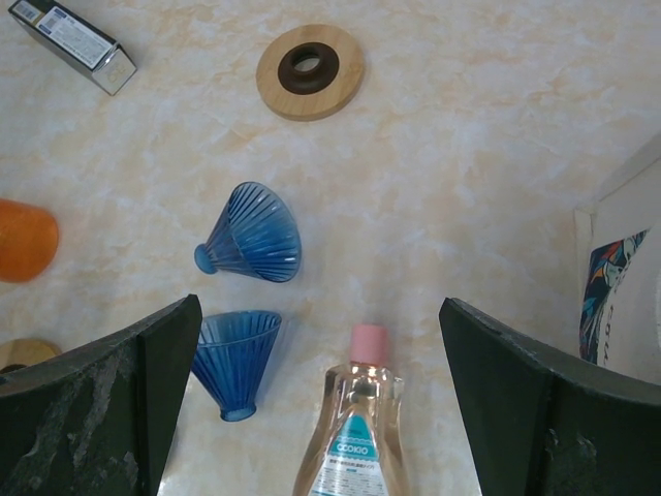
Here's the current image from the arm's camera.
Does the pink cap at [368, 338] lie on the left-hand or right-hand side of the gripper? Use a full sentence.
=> Relative to my fingers, the pink cap at [368, 338] is on my right.
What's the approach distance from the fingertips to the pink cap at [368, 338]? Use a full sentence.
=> The forward offset of the pink cap at [368, 338] from the gripper's fingertips along the approach axis is 75mm.
